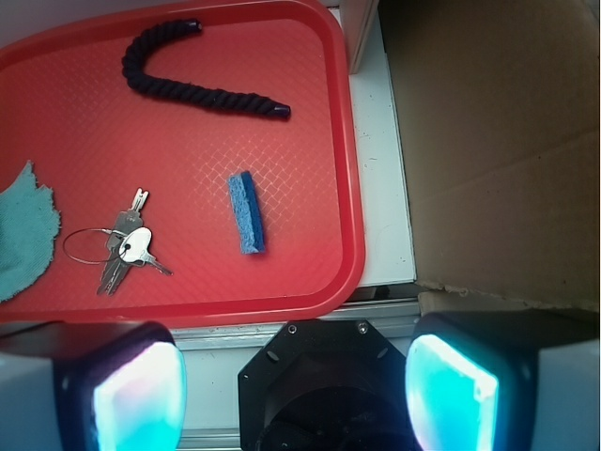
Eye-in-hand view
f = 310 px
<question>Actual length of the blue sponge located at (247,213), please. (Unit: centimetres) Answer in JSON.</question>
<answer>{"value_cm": 7.3}</answer>
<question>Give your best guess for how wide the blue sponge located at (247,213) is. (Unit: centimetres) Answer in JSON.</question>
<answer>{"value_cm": 2.3}</answer>
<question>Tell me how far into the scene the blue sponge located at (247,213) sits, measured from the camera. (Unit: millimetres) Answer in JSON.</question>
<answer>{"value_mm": 274}</answer>
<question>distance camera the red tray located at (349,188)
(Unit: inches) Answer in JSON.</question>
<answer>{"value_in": 11.0}</answer>
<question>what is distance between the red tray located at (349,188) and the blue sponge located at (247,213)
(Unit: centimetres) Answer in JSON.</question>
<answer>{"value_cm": 9.5}</answer>
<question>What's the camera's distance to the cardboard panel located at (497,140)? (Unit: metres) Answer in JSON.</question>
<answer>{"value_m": 0.165}</answer>
